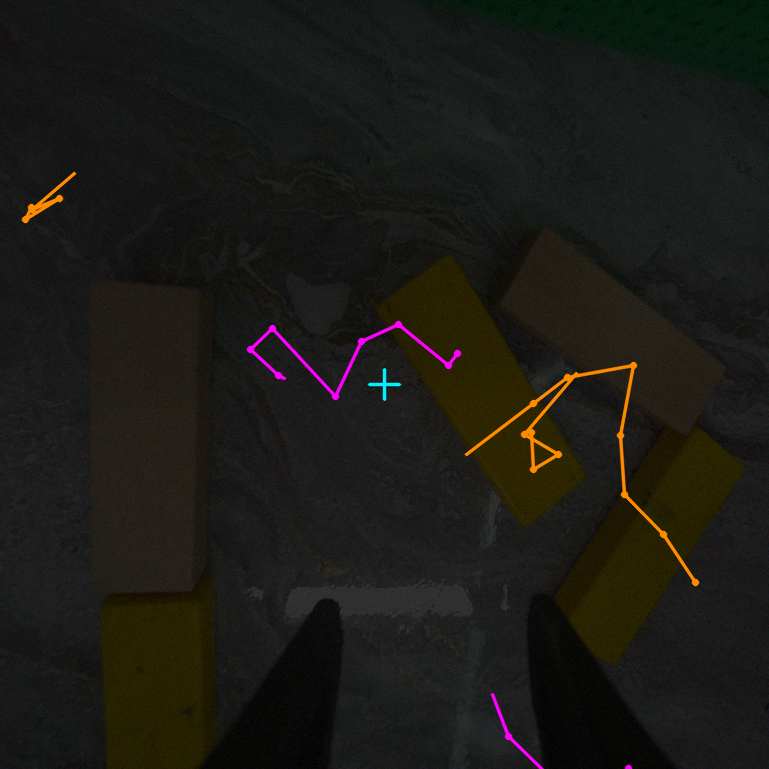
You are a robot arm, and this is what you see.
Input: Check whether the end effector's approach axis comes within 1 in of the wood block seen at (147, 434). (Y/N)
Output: N.
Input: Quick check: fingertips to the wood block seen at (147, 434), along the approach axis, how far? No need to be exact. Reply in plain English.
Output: 2 in in the pointing direction.
